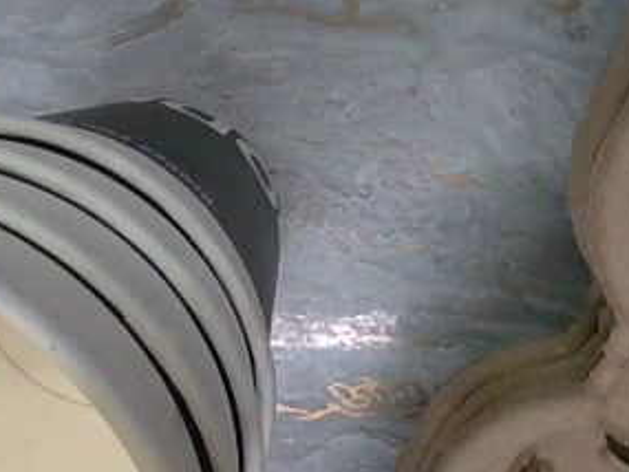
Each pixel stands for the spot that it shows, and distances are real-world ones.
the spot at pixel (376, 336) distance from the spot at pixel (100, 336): 17.1 centimetres
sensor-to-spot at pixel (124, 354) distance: 8.2 centimetres
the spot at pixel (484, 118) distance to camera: 22.5 centimetres
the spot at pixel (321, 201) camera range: 23.6 centimetres
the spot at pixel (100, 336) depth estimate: 8.0 centimetres
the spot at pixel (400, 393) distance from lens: 25.1 centimetres
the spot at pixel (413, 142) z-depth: 22.9 centimetres
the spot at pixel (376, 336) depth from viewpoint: 24.6 centimetres
